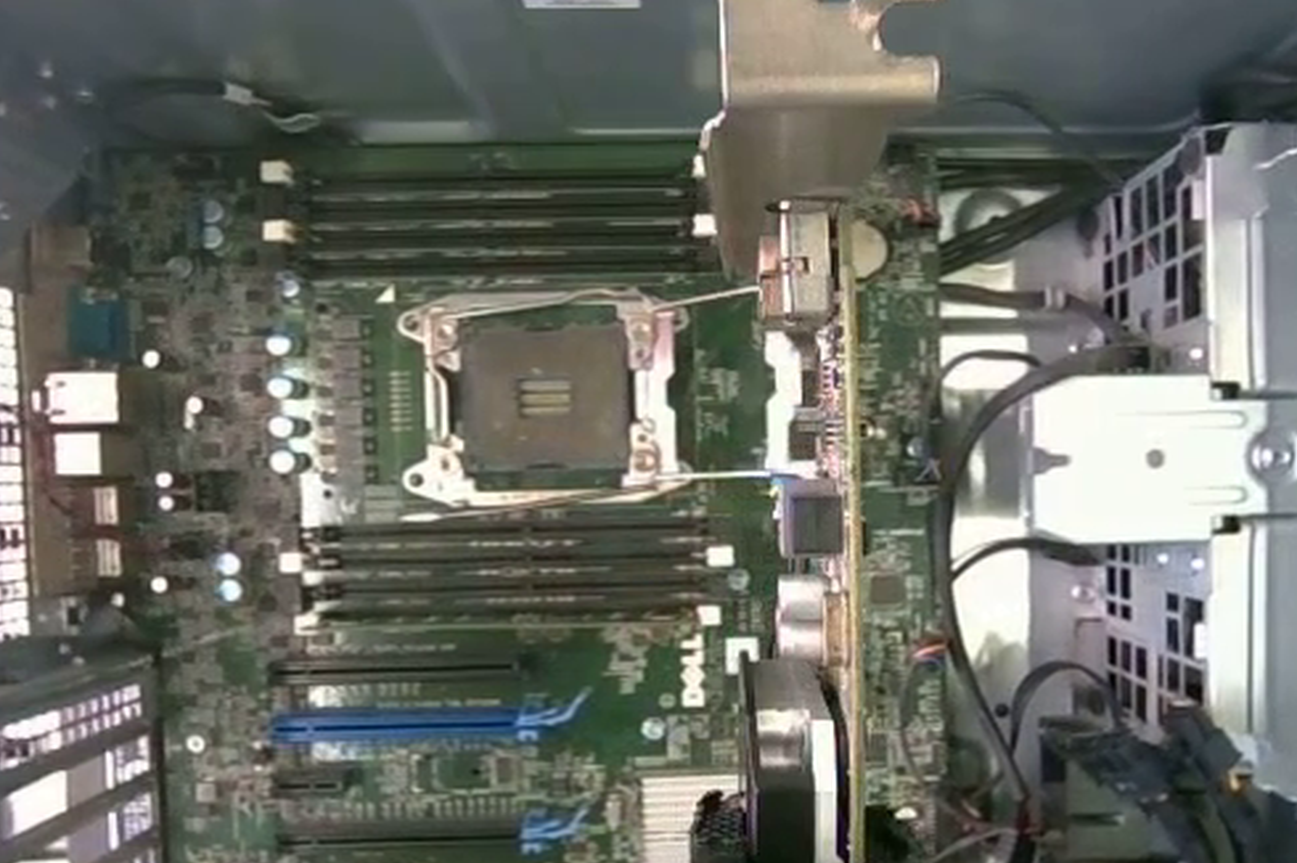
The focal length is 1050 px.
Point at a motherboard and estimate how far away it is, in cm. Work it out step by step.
Location: (469, 504)
Opposite edges: (112, 598), (933, 585)
Span in the image = sqrt((933 - 112)^2 + (598 - 585)^2) = 821 px
True span ≈ 29.4 cm
Depth = focal length * true span / span in the image = 1050 * 29.4 / 821 = 37.6 cm
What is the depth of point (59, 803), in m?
0.32
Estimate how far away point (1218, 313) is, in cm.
30.4
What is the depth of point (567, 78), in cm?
31.9
